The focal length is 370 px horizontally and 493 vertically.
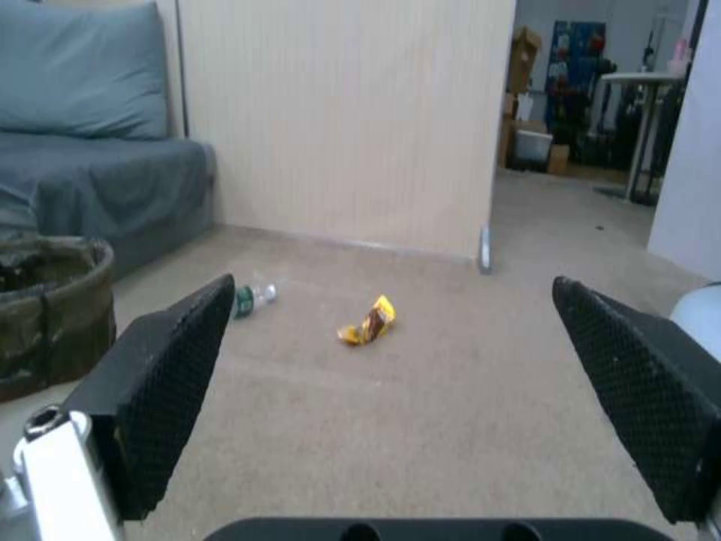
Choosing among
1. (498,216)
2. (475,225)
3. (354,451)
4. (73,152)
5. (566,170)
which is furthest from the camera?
(566,170)

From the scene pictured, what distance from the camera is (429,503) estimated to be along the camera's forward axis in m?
0.60

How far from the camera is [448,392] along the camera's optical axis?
84.0 centimetres

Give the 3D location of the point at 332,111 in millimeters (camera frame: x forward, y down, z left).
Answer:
(1598, -513, 120)

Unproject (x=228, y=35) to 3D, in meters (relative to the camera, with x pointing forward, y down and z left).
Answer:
(1.587, -0.756, 0.566)

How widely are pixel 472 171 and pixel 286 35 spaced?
2.921 feet

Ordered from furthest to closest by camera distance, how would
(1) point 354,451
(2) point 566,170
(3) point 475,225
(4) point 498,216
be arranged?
(2) point 566,170
(4) point 498,216
(3) point 475,225
(1) point 354,451

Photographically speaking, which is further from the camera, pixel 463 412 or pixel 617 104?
pixel 617 104

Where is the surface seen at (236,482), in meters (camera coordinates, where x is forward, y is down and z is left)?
(0.611, 0.264, 0.204)

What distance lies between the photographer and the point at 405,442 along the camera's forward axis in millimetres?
707

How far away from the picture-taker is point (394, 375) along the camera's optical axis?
88.5cm

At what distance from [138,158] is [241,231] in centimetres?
56.5

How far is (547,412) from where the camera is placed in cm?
80.6

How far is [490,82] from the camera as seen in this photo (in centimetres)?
144.4

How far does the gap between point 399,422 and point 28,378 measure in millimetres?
590

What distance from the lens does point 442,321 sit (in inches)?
44.41

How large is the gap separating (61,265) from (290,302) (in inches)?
24.37

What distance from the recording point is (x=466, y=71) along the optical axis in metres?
1.45

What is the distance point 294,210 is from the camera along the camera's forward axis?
175.7 centimetres

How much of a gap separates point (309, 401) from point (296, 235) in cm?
105.3

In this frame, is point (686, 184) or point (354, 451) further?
point (686, 184)

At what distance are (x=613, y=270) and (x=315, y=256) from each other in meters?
1.33
